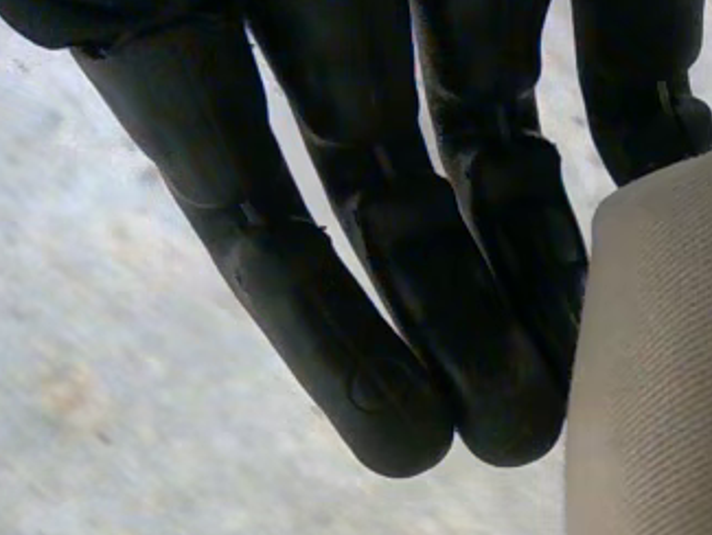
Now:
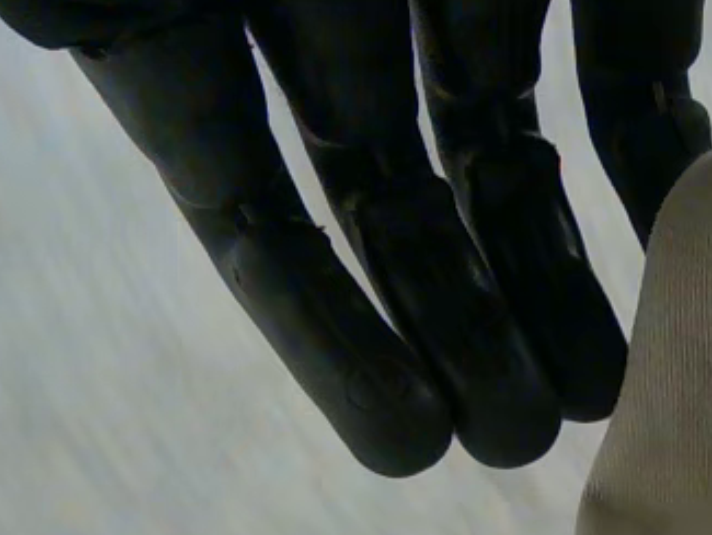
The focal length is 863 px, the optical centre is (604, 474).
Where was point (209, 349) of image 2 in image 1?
[344, 485]
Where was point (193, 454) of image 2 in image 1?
out of view
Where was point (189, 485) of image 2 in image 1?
out of view
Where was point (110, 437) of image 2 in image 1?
out of view
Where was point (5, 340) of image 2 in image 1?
out of view
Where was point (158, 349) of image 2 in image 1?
[291, 502]
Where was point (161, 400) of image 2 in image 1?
out of view
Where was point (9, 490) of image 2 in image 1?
out of view
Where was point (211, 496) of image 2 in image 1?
out of view
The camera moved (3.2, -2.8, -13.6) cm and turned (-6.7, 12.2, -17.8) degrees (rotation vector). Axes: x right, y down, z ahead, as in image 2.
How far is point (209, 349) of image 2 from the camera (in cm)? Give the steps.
Match in image 1: (344, 485)
Lens distortion: small
Without the rotation = (344, 485) rotated by (6.7, -12.2, 17.8) degrees = (152, 262)
Shift in y = 262 − 349 = -87 px
Pixels from centre = 262 − 474 = -212 px
Depth = (focal length × move down − pixels from centre × move ahead) ÷ shift = (863 × (-2.8) − (-212) × (-13.6)) ÷ (-87) = (-2416.4 − 2883.2) ÷ (-87) = -5299.6 ÷ (-87) = 60.9 cm
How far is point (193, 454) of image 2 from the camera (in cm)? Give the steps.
Match in image 1: out of view, so can't triangulate
Depth by eye ≈ 62.8 cm
